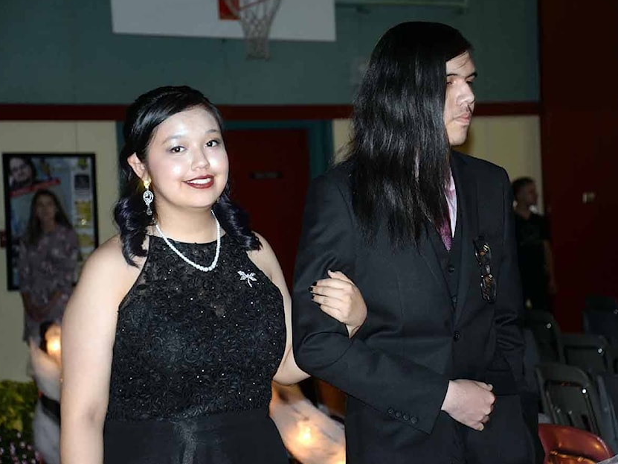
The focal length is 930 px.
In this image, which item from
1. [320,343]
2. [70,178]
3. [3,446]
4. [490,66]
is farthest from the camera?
[490,66]

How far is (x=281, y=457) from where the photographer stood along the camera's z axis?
91.8 inches

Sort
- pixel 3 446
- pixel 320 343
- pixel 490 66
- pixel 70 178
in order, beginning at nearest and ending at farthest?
1. pixel 320 343
2. pixel 3 446
3. pixel 70 178
4. pixel 490 66

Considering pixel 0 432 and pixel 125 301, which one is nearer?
pixel 125 301

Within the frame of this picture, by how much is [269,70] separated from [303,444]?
216 inches

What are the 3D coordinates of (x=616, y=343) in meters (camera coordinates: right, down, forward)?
(2.10, 0.76, 6.34)

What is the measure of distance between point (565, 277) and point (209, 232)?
7.53m

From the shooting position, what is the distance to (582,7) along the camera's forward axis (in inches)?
367

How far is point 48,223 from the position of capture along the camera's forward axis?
7064mm

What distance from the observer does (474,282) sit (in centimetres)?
210

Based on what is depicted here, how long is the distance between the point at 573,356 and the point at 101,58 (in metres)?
4.59

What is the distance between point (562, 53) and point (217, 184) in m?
7.82

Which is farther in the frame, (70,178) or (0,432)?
(70,178)

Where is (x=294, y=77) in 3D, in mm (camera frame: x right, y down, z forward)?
(-128, -1396, 8366)

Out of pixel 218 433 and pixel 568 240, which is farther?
pixel 568 240

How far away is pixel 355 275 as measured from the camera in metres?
2.09

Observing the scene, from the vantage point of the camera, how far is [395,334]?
80.7 inches

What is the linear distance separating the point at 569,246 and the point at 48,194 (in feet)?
16.9

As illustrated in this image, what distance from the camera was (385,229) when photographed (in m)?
2.09

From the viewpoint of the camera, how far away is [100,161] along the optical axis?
25.1 feet

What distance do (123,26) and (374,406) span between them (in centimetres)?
586

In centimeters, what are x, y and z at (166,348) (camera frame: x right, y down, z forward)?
(-34, 28, 220)

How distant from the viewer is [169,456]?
87.0 inches
